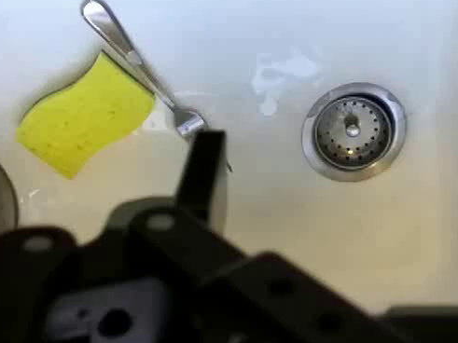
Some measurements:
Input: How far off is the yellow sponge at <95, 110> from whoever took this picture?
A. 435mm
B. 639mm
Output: B. 639mm
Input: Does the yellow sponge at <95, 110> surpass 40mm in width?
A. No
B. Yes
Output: B. Yes
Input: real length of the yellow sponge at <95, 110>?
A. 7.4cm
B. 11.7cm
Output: B. 11.7cm
